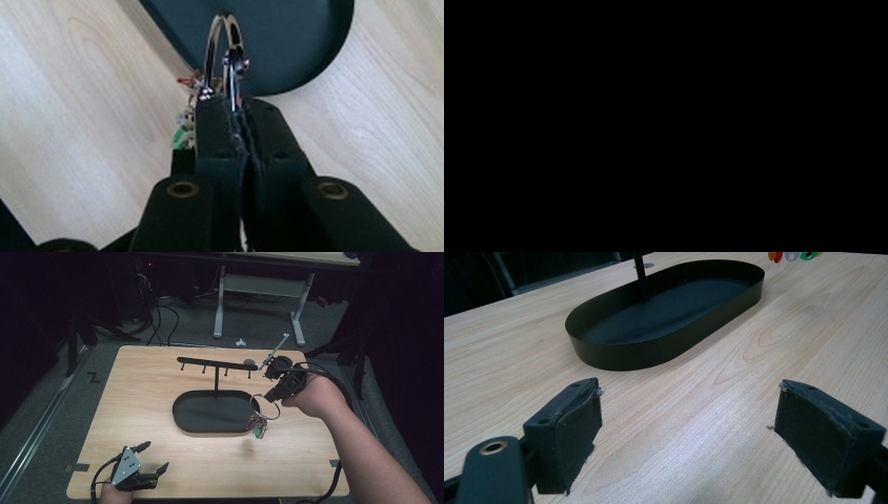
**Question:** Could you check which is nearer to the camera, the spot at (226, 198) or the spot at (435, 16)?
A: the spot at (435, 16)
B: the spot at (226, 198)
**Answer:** B

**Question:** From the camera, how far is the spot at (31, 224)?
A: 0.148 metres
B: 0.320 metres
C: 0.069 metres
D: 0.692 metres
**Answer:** B

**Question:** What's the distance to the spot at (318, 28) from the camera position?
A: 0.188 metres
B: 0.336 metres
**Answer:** B

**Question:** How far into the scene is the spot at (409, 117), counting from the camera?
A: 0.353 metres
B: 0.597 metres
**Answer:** A

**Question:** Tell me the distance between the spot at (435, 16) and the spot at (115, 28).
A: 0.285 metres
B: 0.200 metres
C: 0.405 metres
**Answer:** A

